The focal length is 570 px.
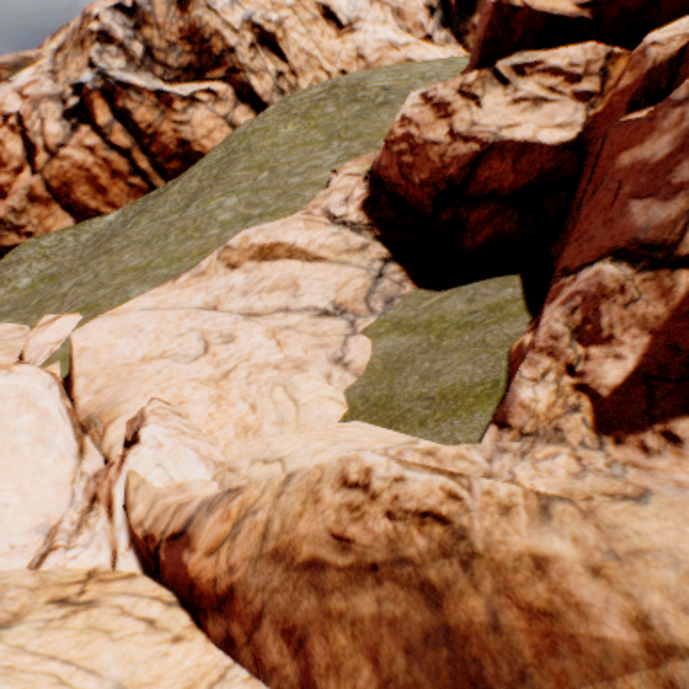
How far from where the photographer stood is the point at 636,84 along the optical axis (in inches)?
439

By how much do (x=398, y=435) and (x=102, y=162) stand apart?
3638cm

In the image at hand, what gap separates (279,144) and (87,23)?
21.3 meters

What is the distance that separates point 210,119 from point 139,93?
5081 millimetres

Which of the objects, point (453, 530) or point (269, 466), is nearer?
point (453, 530)

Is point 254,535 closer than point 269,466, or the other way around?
point 254,535

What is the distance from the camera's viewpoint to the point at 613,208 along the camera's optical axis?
926 cm

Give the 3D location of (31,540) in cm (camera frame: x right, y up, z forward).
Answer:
(-486, -301, 838)

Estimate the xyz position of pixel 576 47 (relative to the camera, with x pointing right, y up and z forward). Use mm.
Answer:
(5381, 7100, 13901)

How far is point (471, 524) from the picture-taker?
5479 millimetres

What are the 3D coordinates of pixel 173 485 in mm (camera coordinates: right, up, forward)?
(-2693, -2162, 8649)

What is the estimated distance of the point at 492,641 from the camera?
4897 mm

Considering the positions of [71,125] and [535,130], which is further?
[71,125]

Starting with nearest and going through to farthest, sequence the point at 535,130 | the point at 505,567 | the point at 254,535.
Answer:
the point at 505,567 → the point at 254,535 → the point at 535,130

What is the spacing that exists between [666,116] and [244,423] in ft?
27.3

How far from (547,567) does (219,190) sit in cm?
2498

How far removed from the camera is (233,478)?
8.87 m

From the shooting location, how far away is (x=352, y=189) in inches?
678

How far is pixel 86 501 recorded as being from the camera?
8696mm

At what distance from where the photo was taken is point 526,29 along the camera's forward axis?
1512 cm

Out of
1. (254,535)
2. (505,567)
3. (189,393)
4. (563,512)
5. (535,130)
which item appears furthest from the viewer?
(535,130)

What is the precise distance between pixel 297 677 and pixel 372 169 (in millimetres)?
14783

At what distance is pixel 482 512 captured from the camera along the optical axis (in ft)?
18.3
